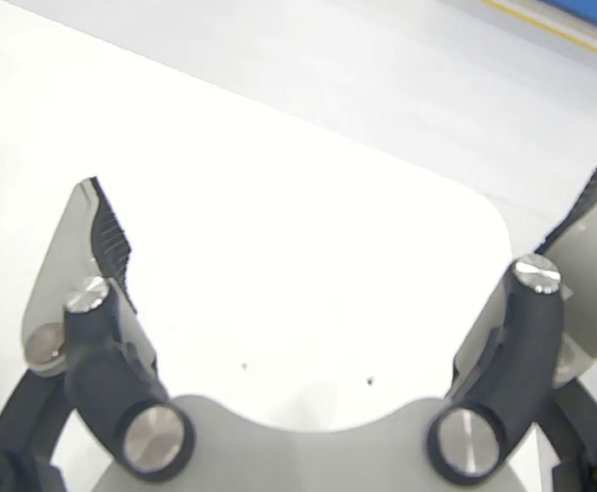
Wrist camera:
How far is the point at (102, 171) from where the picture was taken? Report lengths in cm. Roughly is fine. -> 35 cm
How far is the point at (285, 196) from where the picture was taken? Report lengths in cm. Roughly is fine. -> 39 cm
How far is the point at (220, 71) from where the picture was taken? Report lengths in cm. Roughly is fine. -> 140 cm
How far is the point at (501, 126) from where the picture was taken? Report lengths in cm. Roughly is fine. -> 168 cm
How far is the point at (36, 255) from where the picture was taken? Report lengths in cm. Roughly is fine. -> 30 cm
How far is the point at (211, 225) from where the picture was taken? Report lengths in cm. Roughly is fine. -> 35 cm
